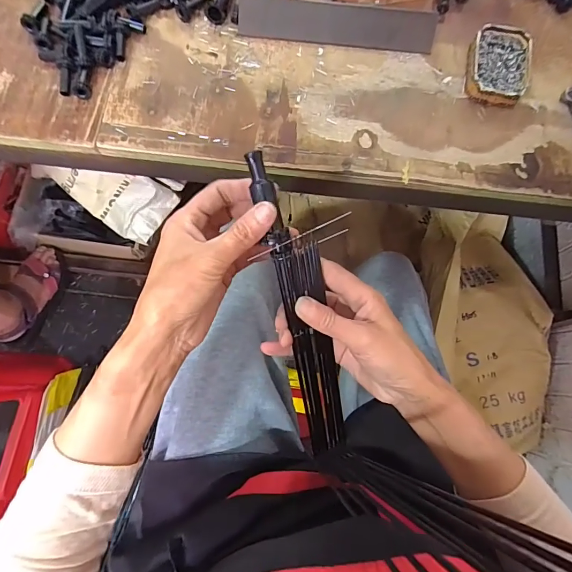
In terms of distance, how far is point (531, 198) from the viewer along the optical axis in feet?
1.275

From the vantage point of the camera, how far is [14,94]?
1.321 ft

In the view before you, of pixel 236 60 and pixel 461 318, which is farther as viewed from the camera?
pixel 461 318

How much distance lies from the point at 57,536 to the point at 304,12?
0.548 metres

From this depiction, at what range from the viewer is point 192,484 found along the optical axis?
41.5 centimetres

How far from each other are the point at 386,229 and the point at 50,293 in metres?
0.907

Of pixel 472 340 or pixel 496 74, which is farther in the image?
pixel 472 340

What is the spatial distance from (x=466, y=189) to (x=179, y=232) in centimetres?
29.5

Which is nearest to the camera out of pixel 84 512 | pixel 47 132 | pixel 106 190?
pixel 84 512

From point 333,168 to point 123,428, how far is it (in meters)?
0.301

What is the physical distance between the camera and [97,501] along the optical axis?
0.929 ft

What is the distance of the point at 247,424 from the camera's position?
424mm

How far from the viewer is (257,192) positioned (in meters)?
0.274

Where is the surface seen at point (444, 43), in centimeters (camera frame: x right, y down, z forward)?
(17.8, -27.3, 42.2)

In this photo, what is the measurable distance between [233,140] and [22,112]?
0.720ft

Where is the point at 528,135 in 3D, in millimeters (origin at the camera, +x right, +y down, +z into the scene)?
(258, -161, 399)

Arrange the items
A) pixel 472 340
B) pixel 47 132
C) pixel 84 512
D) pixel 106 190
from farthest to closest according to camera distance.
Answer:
pixel 472 340
pixel 106 190
pixel 47 132
pixel 84 512

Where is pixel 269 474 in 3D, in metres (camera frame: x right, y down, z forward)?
(-0.017, 0.196, 0.395)

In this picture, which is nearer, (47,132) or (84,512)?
(84,512)

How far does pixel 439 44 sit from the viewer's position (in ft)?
1.384

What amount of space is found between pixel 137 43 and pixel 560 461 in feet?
3.694

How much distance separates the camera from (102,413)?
26.5cm

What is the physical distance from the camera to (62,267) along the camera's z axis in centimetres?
94.3
